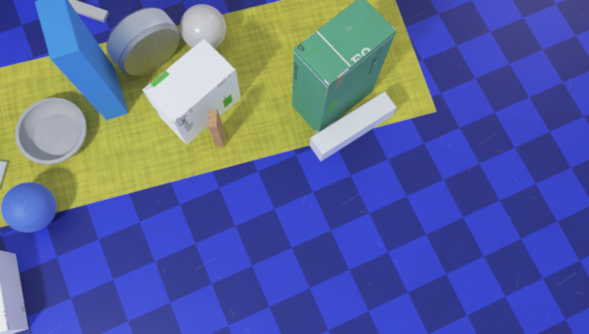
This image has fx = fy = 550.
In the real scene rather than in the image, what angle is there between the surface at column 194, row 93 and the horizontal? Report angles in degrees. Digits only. 0
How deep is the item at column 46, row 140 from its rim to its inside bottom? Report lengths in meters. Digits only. 0.016
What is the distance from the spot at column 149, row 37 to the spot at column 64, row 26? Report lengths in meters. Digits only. 0.119
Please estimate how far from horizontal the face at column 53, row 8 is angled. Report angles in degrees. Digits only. 0
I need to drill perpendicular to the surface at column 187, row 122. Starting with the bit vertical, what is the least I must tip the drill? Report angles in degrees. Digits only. 90
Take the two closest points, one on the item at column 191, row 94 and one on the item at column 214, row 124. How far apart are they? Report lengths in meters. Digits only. 0.013
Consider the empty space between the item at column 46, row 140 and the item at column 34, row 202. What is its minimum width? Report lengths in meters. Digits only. 0.026
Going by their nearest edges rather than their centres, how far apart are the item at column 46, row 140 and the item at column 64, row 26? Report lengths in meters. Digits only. 0.020
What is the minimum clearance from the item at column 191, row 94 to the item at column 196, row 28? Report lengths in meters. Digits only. 0.017
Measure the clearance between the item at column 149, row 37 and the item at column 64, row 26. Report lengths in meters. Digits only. 0.004
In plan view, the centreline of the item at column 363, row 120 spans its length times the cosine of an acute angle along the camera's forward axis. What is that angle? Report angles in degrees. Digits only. 53
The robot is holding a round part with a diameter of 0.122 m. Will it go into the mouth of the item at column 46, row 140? no
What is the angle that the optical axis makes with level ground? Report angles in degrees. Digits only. 75
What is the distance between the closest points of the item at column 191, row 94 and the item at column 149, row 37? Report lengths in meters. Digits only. 0.045
